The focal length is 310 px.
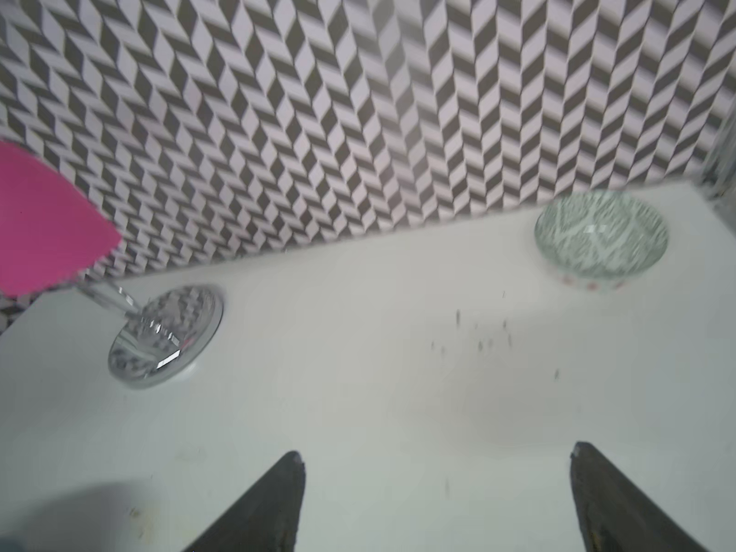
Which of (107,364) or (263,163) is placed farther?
(107,364)

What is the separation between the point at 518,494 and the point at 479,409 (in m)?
0.066

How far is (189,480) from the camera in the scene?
329mm

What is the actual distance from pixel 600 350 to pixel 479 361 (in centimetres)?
11.2

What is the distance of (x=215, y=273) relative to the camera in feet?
1.861

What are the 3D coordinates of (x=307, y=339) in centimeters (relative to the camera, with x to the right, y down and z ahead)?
(-7.1, 7.4, 39.2)

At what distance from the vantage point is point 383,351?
34.1 cm

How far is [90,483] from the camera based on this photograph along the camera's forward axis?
14.63 inches

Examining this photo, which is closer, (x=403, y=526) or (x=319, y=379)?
(x=403, y=526)

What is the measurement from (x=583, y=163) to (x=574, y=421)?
0.295m

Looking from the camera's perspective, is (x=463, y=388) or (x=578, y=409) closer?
(x=578, y=409)

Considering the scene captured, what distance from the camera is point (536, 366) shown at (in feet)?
0.882

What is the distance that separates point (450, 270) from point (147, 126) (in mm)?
421

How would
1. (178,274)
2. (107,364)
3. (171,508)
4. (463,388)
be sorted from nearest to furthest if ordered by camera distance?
(463,388)
(171,508)
(107,364)
(178,274)

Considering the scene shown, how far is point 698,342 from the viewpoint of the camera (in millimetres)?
229

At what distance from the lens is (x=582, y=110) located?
0.324 m

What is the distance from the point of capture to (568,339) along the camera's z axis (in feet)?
0.896

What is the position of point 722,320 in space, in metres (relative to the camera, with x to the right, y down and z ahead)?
(0.323, 0.037, 0.232)

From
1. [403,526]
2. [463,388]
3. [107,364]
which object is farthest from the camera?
[107,364]

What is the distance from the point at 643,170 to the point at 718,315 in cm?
19.7

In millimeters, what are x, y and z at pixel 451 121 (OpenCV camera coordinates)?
(102, -171, 363)

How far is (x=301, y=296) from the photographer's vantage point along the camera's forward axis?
452 millimetres

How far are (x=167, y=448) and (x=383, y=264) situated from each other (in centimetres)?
31.3
